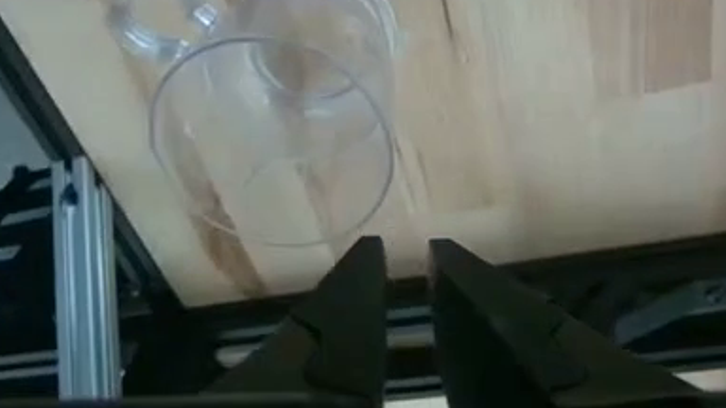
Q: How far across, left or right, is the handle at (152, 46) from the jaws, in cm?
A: left by 9.5 centimetres
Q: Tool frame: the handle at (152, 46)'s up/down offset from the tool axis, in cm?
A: up by 1.2 centimetres
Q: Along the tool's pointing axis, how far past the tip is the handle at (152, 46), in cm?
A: roughly 15.4 centimetres
